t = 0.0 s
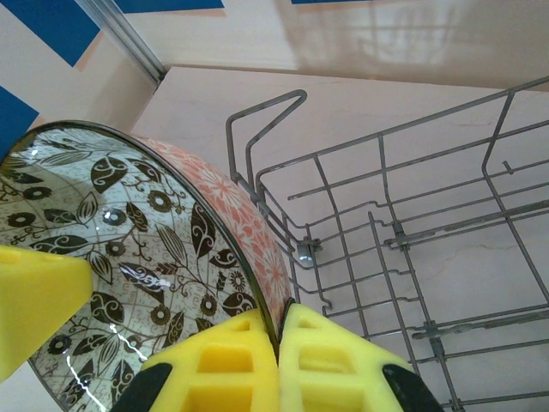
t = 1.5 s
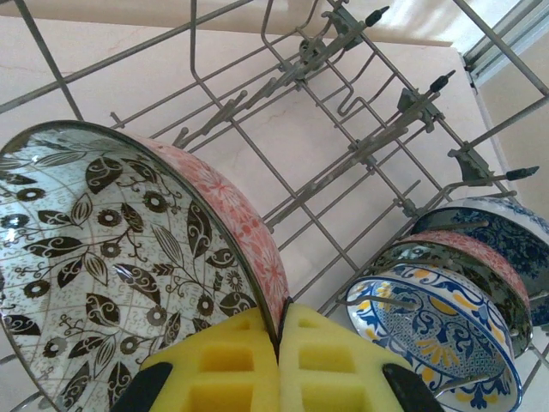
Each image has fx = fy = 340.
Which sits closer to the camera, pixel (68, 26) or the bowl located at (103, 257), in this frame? The bowl located at (103, 257)
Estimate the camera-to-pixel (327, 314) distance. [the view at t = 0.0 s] 406 mm
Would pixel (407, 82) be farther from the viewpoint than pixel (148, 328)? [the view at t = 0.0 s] Yes
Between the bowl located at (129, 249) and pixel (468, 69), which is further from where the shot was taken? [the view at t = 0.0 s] Pixel (468, 69)
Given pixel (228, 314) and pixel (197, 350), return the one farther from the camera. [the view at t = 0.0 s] Pixel (228, 314)
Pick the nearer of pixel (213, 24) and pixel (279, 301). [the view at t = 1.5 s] Pixel (279, 301)
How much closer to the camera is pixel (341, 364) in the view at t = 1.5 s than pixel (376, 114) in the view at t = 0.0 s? 434 mm
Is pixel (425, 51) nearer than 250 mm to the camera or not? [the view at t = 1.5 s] No
